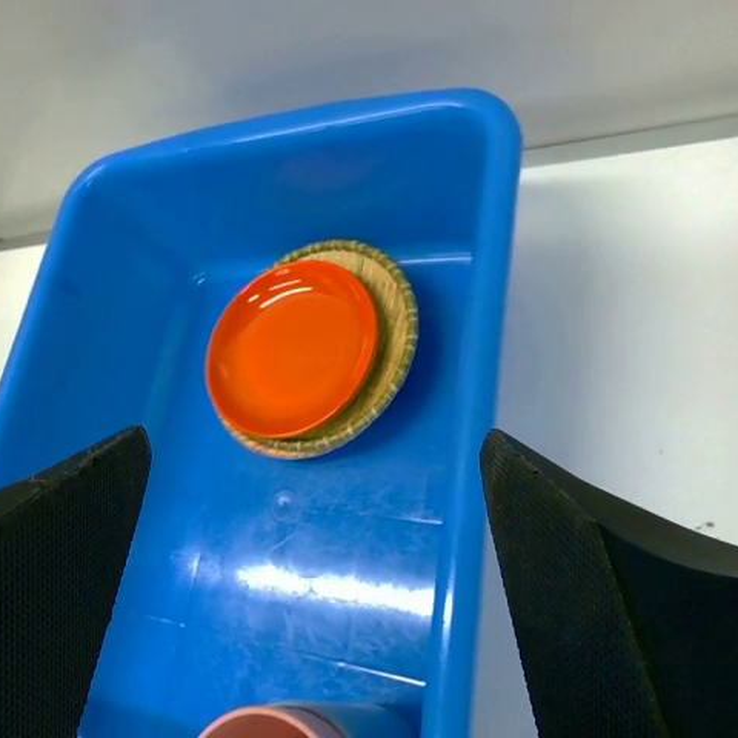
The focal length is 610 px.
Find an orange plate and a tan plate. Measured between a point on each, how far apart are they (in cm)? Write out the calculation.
Orange plate: pixel (292, 346), depth ≈ 48.1 cm
Tan plate: pixel (400, 315), depth ≈ 45.4 cm
Offset across the image ≈ 8.6 cm
Depth offset = 48.1 − 45.4 = 2.7 cm
Distance = √(offset across the image² + depth offset²) = √(8.6² + 2.7²) = 9.0 cm
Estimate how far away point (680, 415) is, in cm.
38.9
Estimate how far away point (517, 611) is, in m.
0.118
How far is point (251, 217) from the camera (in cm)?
51.2
